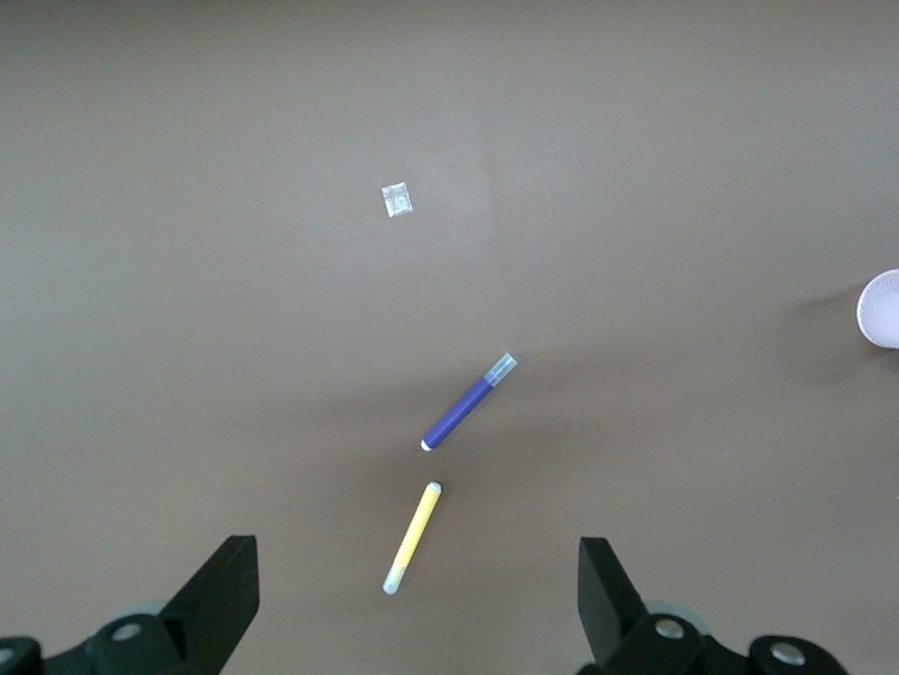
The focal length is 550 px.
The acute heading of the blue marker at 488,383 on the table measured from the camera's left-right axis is 45°.
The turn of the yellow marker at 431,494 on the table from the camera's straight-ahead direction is 23°.
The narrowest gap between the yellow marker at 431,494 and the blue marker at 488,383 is 3.6 cm.
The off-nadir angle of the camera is 7°.
